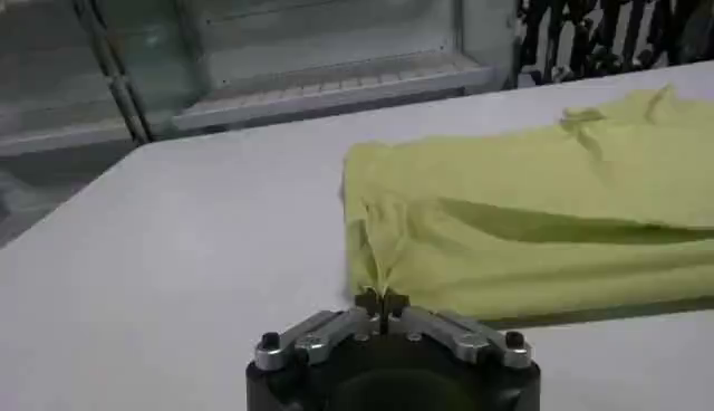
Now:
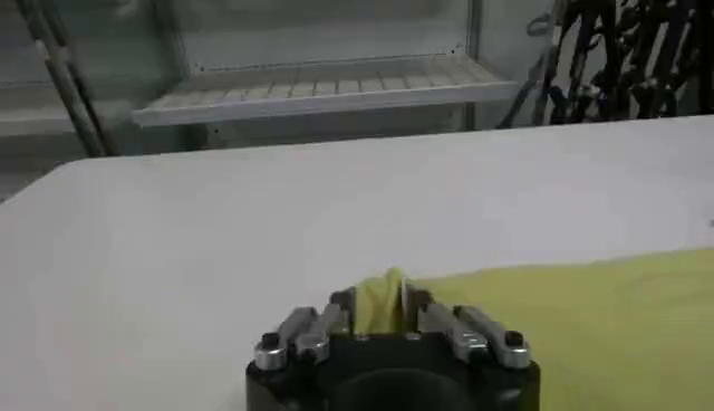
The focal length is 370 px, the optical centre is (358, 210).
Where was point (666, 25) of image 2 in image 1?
[628, 7]
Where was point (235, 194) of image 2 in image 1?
[267, 152]
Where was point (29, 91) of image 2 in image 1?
[86, 111]
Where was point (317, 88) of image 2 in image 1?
[323, 87]
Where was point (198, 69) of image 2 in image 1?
[220, 82]
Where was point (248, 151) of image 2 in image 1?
[272, 128]
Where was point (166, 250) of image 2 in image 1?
[227, 181]
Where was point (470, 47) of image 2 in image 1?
[457, 43]
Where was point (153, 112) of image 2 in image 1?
[189, 116]
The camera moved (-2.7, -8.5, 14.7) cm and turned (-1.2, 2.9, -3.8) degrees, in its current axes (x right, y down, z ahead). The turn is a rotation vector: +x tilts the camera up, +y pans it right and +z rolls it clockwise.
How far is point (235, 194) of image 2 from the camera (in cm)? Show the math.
Same point in image 1: (267, 152)
Lens distortion: small
Corrected for the turn = (267, 152) rotated by (1.2, -2.9, 3.8) degrees = (251, 137)
Disparity in y = 137 - 194 = -57 px
Pixels from centre = 137 - 210 = -73 px
Depth = (focal length × move down - pixels from centre × move ahead) / disparity = (370 × (-8.5) - (-73) × 14.7) / (-57) = (-3145 - (-1073.1)) / (-57) = -2071.9 / (-57) = 36.3 cm
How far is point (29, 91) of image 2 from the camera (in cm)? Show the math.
Same point in image 1: (86, 111)
Lens distortion: small
Corrected for the turn = (86, 111) rotated by (1.2, -2.9, 3.8) degrees = (62, 79)
Disparity in x = 62 - 29 = 33 px
Pixels from centre = 62 - 358 = -296 px
Depth = (focal length × move right - pixels from centre × move ahead) / disparity = (370 × (-2.7) - (-296) × 14.7) / 33 = (-999 - (-4351.2)) / 33 = 3352.2 / 33 = 101.6 cm
